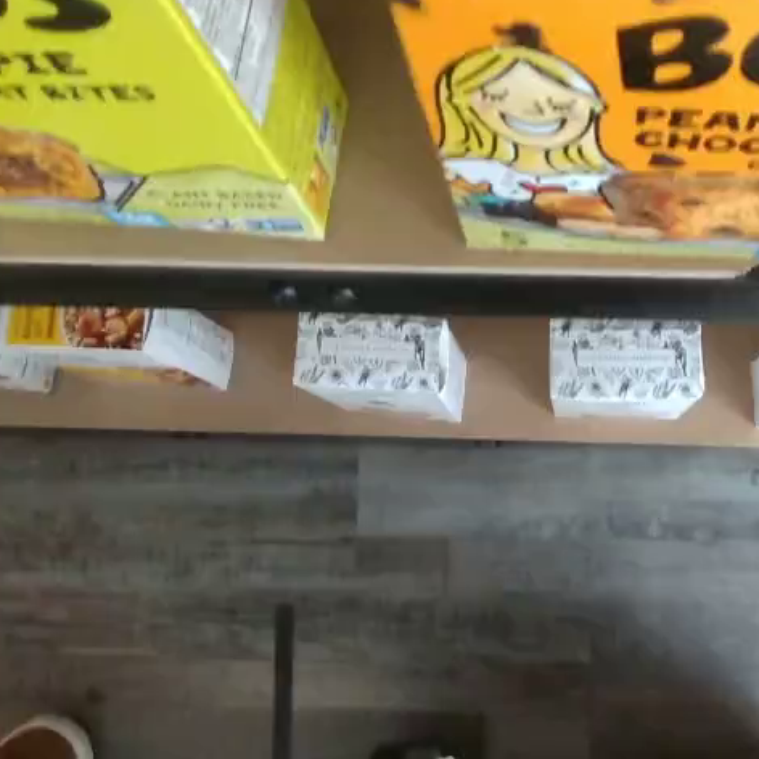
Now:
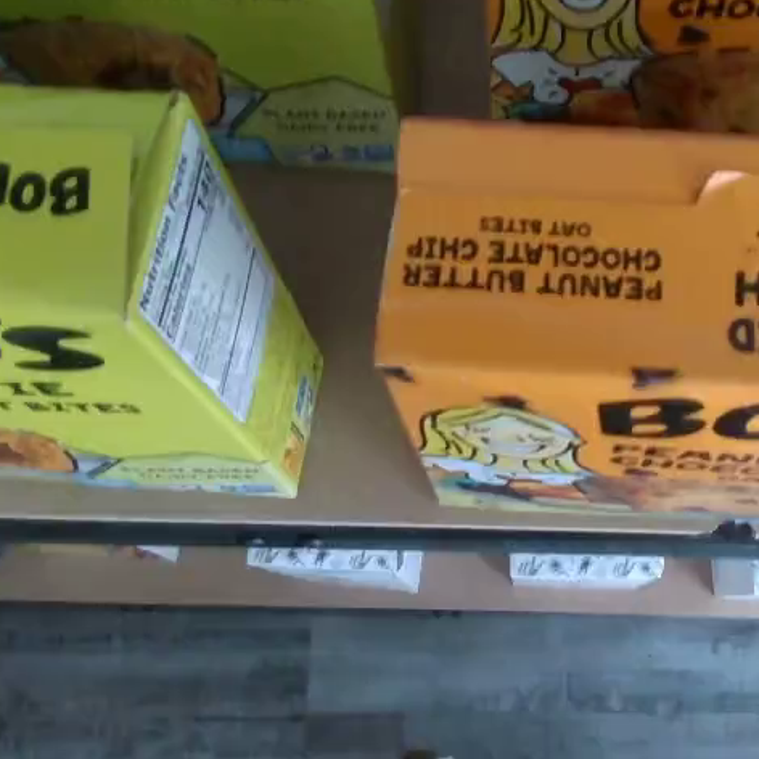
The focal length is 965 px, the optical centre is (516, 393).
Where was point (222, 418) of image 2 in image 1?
[236, 108]
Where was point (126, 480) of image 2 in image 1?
[154, 211]
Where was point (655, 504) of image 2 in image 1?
[684, 222]
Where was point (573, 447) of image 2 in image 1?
[595, 119]
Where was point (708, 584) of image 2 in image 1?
[748, 412]
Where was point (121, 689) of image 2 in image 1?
[180, 513]
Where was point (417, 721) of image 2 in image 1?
[462, 545]
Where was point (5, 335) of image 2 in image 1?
out of view
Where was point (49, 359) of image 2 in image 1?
[56, 13]
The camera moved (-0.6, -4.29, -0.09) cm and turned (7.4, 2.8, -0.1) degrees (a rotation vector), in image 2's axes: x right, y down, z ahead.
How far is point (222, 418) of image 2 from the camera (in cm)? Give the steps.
Match in image 1: (236, 108)
Lens distortion: small
Corrected for the turn = (236, 108) rotated by (-7.4, -2.8, 0.1) degrees = (193, 235)
Disparity in y = 235 − 418 = -183 px
Pixels from centre = 235 − 393 = -158 px
Depth = (focal length × move down − pixels from centre × move ahead) ÷ disparity = (965 × (-4.29) − (-158) × (-0.09)) ÷ (-183) = (-4139.85 − 14.22) ÷ (-183) = -4154.07 ÷ (-183) = 22.7 cm
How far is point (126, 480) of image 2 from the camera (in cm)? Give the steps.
Match in image 1: (154, 211)
Lens distortion: small
Corrected for the turn = (154, 211) rotated by (-7.4, -2.8, 0.1) degrees = (106, 335)
Disparity in y = 335 − 480 = -145 px
Pixels from centre = 335 − 393 = -58 px
Depth = (focal length × move down − pixels from centre × move ahead) ÷ disparity = (965 × (-4.29) − (-58) × (-0.09)) ÷ (-145) = (-4139.85 − 5.22) ÷ (-145) = -4145.07 ÷ (-145) = 28.6 cm
